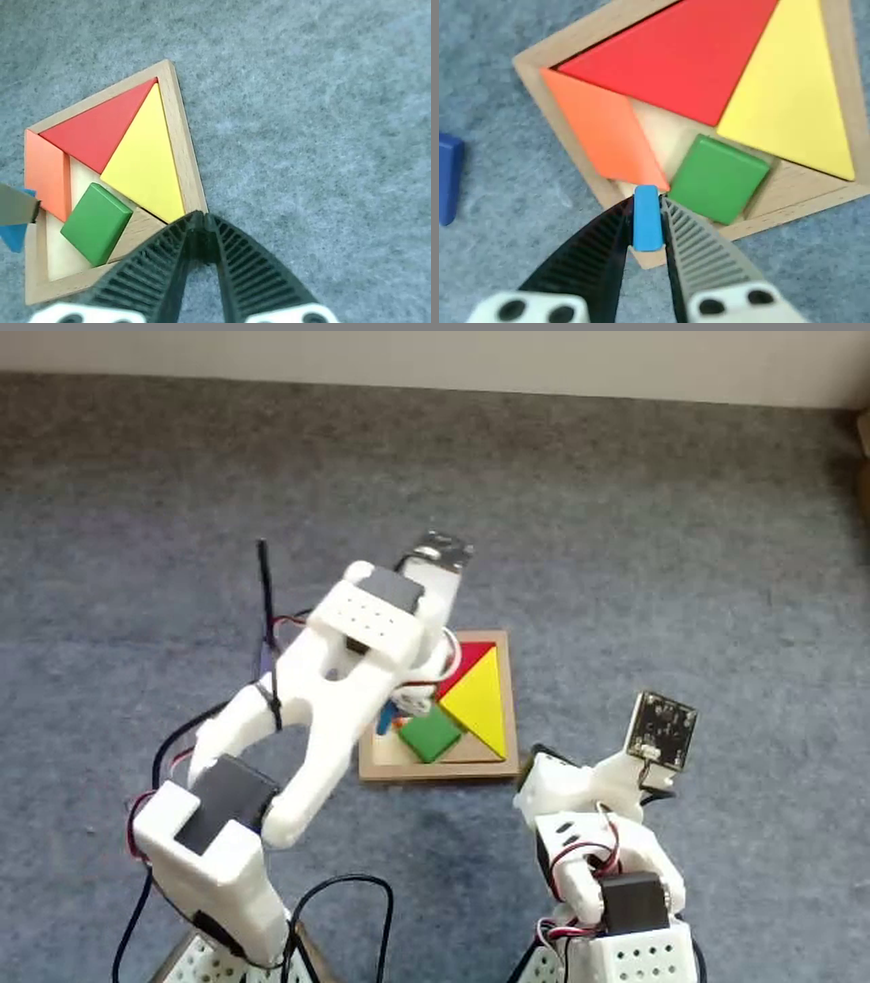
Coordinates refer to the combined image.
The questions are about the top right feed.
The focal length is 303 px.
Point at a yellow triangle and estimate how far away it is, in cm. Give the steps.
Position in the image: (789, 101)
Opposite edges: (783, 158), (826, 36)
Apparent size = sqrt((826 - 783)^2 + (158 - 36)^2) = 129 px
Actual size ≈ 4.9 cm
Distance from the camera = focal length * actual size / apparent size = 303 * 4.9 / 129 = 11.5 cm
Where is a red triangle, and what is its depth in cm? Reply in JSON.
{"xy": [688, 55], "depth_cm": 11.3}
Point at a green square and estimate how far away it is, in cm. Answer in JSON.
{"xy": [718, 177], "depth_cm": 13.5}
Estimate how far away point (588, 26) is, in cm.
11.1
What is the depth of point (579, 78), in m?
0.120
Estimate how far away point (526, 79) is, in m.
0.121
